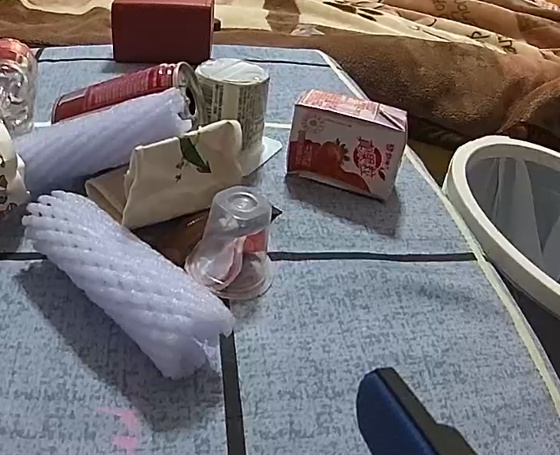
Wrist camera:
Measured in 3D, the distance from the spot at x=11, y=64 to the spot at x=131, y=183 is 6.9 inches.
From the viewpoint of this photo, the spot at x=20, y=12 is 28.3 inches away.
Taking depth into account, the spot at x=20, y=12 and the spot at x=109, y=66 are 18.1 inches apart.
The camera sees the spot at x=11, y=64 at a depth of 11.7 inches.
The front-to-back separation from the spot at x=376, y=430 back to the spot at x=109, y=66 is 13.3 inches.
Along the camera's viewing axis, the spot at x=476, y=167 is 15.8 inches out.
